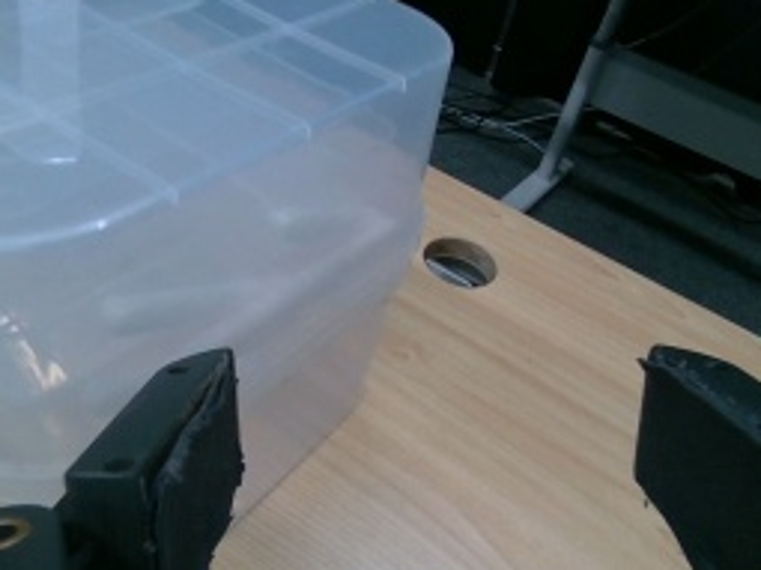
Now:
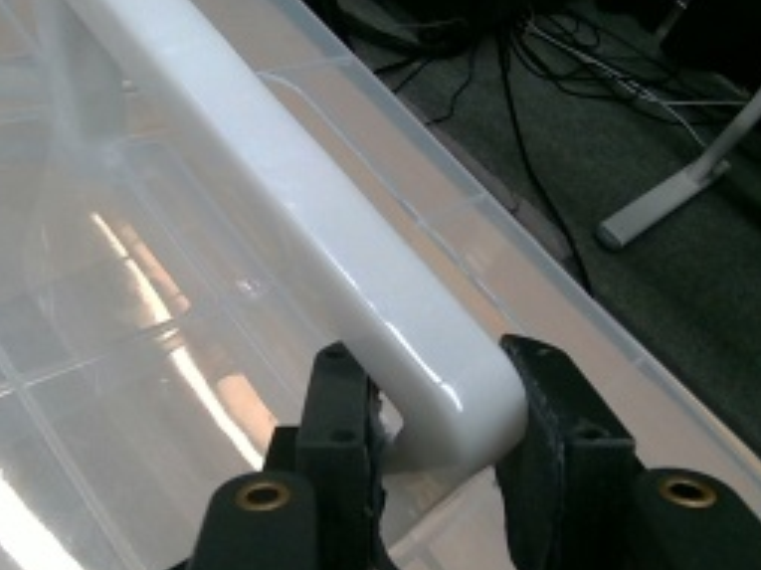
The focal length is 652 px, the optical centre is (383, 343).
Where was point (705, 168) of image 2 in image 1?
[550, 166]
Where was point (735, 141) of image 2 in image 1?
[566, 137]
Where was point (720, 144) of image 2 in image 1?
[555, 143]
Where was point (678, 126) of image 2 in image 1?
[522, 142]
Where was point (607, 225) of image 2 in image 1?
hidden
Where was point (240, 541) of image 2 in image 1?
on the gripper
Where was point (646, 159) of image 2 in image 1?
[499, 172]
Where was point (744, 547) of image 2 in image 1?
on the gripper
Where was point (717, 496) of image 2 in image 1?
on the gripper
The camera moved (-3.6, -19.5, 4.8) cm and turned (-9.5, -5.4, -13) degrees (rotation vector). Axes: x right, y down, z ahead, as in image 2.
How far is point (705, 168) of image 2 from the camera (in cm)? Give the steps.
In image 1: (550, 166)
Lens distortion: small
With the camera's turn undone = (550, 166) rotated by (9.5, 5.4, 13) degrees = (681, 91)
Parallax in y = 91 − 168 = -77 px
Pixels from centre = 91 − 343 = -252 px
Depth = (focal length × move down − pixels from centre × move ahead) / parallax = (652 × (-19.5) − (-252) × 4.8) / (-77) = (-12714 − (-1209.6)) / (-77) = -11504.4 / (-77) = 149.4 cm
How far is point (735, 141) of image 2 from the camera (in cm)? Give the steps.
In image 1: (566, 137)
Lens distortion: small
With the camera's turn undone = (566, 137) rotated by (9.5, 5.4, 13) degrees = (708, 61)
Parallax in y = 61 − 141 = -80 px
Pixels from centre = 61 − 343 = -282 px
Depth = (focal length × move down − pixels from centre × move ahead) / parallax = (652 × (-19.5) − (-282) × 4.8) / (-80) = (-12714 − (-1353.6)) / (-80) = -11360.4 / (-80) = 142.0 cm
